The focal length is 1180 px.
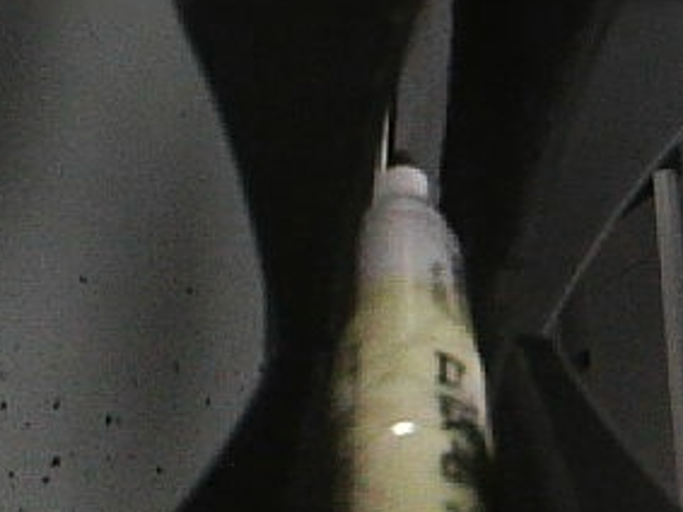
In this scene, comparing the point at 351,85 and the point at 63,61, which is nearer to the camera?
the point at 351,85

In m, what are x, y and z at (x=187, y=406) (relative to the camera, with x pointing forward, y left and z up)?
(1.122, 0.140, -0.136)

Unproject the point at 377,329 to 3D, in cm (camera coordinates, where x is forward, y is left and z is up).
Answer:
(12.3, -0.4, -0.7)

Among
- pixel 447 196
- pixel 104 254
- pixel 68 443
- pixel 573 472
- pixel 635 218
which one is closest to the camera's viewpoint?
pixel 573 472

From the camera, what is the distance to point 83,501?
1059mm

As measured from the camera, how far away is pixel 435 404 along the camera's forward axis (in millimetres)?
113

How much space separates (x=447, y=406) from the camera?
0.370 ft

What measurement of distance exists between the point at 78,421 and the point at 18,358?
77 mm

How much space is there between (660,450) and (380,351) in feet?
1.171

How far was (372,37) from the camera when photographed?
0.105 metres

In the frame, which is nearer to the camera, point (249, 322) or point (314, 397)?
point (314, 397)

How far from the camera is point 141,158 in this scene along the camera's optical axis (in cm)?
120.0

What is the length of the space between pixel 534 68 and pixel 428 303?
27 millimetres

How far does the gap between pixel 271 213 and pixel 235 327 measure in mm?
1053

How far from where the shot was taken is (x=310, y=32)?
10.4 centimetres

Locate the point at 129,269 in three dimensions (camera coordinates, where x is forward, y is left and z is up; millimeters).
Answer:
(1153, 202, -11)

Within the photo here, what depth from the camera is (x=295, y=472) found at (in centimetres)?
9.2

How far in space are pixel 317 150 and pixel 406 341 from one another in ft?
0.071

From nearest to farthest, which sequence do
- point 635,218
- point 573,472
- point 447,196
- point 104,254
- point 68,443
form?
1. point 573,472
2. point 447,196
3. point 635,218
4. point 68,443
5. point 104,254

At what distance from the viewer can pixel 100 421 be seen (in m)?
1.089

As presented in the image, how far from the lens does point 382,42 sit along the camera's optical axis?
0.105 meters
